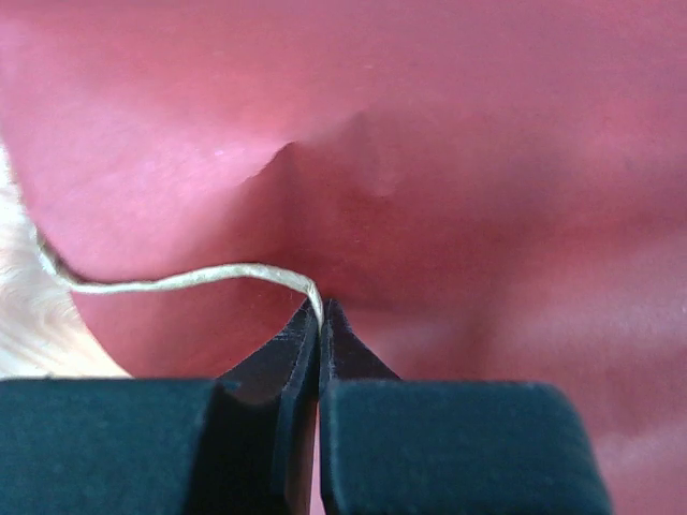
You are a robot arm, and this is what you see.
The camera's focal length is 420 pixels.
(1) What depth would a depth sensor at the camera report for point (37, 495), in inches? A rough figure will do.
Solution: 1 inch
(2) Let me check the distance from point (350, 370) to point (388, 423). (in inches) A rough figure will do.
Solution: 2 inches
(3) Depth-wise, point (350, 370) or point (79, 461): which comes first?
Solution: Point (79, 461)
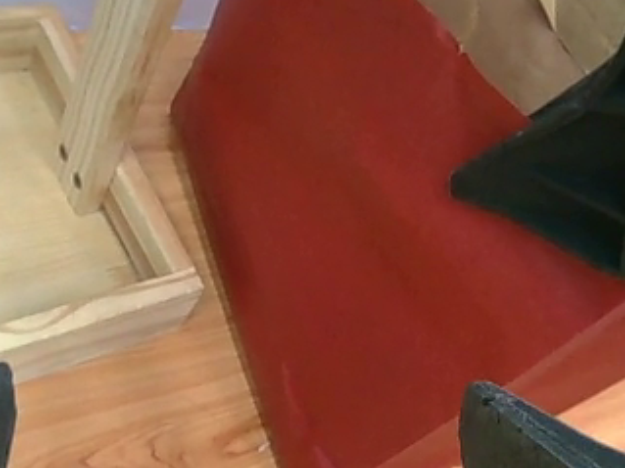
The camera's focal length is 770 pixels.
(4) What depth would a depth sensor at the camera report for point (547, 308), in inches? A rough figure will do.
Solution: 12 inches
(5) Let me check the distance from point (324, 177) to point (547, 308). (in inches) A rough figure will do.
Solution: 5 inches
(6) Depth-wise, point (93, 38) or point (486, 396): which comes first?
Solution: Point (486, 396)
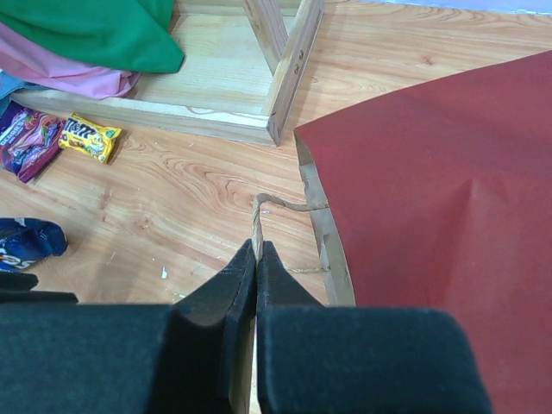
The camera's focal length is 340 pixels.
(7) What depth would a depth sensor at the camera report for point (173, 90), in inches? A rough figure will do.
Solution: 21 inches
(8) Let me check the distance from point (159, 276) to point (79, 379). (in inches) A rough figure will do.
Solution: 18 inches
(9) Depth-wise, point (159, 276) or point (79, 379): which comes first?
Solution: Point (79, 379)
